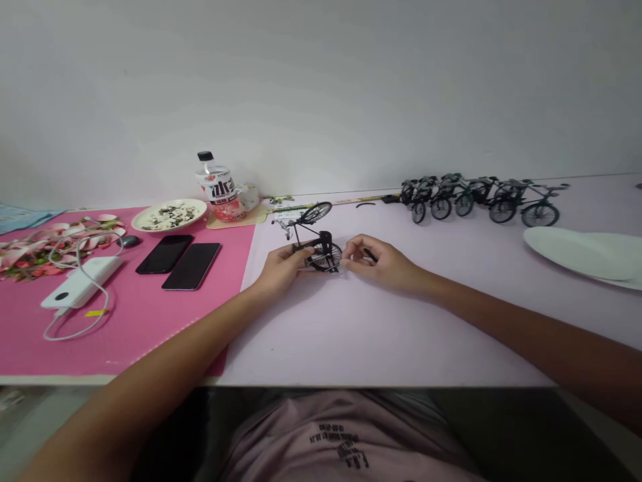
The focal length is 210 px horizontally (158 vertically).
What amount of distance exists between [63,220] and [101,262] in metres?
0.498

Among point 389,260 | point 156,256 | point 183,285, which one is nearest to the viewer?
point 389,260

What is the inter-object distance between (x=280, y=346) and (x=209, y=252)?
12.00 inches

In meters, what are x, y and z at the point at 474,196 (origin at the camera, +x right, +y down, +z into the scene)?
(0.385, -0.149, 0.605)

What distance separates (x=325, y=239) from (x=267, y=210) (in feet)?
1.012

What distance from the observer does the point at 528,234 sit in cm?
45.6

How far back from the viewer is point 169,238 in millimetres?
501

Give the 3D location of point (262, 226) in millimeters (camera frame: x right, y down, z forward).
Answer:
(-157, -50, 538)

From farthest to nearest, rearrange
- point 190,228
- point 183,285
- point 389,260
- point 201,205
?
point 201,205, point 190,228, point 183,285, point 389,260

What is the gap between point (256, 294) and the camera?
29.3 cm

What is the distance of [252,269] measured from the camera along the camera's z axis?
1.374ft

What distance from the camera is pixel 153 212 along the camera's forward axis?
0.546 meters

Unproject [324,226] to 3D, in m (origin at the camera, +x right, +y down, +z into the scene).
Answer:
(0.007, -0.050, 0.550)

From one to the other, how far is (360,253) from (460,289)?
0.150m

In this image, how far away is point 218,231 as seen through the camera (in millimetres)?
528

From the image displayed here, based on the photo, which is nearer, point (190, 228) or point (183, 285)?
point (183, 285)

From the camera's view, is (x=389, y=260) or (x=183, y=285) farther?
(x=183, y=285)

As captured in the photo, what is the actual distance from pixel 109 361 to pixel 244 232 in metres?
0.388

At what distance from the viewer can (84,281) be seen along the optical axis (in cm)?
34.8

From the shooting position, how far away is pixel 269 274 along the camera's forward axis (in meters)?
0.308

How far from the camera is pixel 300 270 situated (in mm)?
370

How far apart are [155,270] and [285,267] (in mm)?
319
